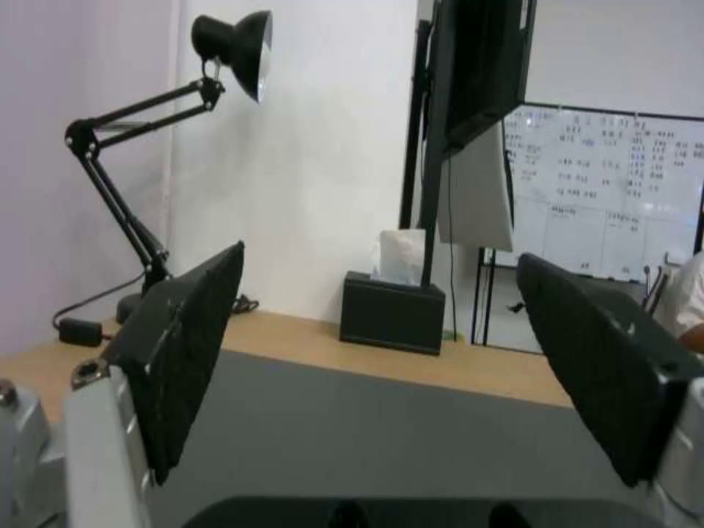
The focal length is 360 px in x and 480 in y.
Prompt: How long is the black box @ (x=385, y=314) at its longest point in mm?
Response: 196

Prompt: Along the viewing direction, how far away is the black box @ (x=385, y=314) in mm?
Response: 697

